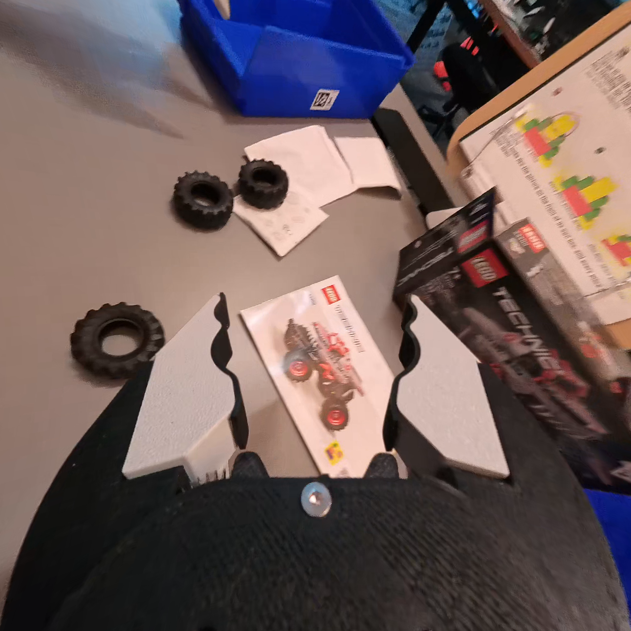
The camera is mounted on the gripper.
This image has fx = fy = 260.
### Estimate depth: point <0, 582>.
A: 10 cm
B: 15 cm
B

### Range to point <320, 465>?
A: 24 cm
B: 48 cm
A

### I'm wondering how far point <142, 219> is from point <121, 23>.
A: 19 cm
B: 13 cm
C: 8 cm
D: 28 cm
D

